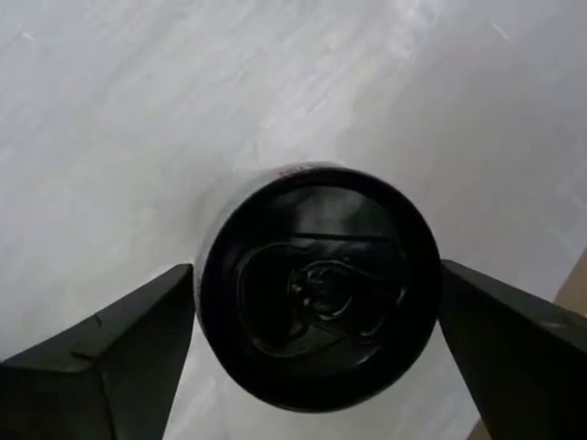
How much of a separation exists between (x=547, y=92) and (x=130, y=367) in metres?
0.310

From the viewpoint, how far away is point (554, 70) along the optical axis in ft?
0.900

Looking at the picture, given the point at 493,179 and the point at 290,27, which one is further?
the point at 493,179

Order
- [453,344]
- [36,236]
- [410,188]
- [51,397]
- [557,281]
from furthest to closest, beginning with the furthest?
[557,281] → [410,188] → [36,236] → [453,344] → [51,397]

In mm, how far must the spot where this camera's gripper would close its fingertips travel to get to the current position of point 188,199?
139

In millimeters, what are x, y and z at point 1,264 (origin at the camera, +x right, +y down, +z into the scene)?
(-161, 25, 208)

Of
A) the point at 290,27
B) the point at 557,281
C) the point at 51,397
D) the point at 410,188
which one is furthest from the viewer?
the point at 557,281

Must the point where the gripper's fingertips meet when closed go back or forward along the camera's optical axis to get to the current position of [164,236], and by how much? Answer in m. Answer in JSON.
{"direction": "forward", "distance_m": 0.117}

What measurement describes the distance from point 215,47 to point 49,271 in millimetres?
158

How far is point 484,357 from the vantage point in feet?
0.274

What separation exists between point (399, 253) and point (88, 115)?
187mm

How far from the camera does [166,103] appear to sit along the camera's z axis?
22.0cm

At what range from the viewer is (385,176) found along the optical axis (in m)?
0.254

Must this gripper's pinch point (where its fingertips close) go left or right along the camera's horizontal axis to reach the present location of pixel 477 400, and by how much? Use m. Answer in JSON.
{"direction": "right", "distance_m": 0.034}

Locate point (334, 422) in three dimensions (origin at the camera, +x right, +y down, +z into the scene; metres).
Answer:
(0.027, 0.135, 0.264)

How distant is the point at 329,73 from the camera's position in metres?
0.240

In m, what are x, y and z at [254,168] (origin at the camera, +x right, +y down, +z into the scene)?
(-0.023, -0.031, 0.235)

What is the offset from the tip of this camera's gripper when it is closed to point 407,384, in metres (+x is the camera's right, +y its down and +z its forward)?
(0.073, 0.095, 0.164)

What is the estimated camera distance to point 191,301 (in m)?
0.100

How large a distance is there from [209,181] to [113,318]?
0.165m

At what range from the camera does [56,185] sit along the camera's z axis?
0.211m

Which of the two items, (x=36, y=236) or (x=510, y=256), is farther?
(x=510, y=256)

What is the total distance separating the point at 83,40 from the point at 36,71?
30 mm

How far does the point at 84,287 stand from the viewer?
219mm

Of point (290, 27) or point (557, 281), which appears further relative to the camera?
point (557, 281)

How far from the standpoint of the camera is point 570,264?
0.964 feet

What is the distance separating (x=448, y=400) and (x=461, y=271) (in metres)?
0.229
